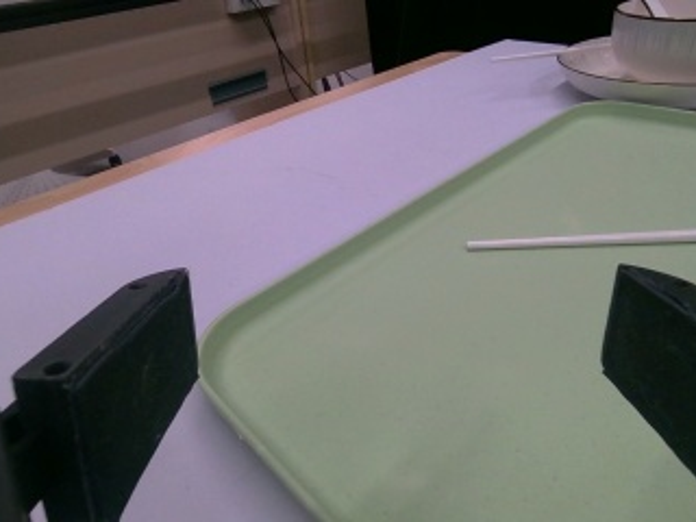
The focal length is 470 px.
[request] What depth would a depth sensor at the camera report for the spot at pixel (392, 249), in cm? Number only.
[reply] 25.8
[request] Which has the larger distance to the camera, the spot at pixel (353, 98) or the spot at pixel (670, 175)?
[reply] spot at pixel (353, 98)
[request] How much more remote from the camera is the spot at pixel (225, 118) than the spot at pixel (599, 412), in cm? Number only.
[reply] 127.7
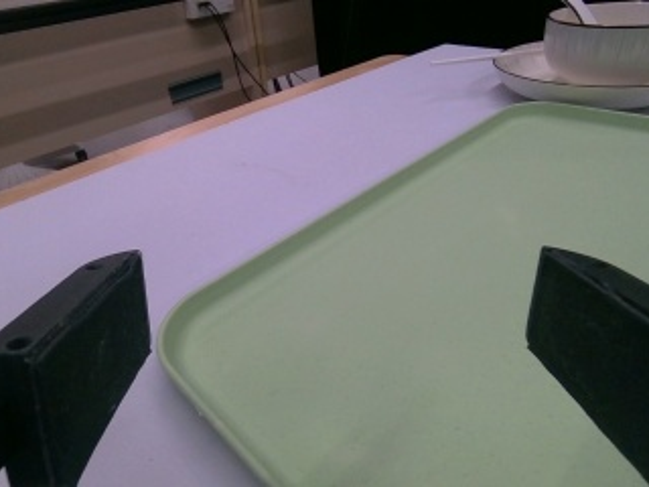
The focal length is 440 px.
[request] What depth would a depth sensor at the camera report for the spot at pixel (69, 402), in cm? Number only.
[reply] 6.5
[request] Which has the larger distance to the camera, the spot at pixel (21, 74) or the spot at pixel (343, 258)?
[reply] spot at pixel (21, 74)
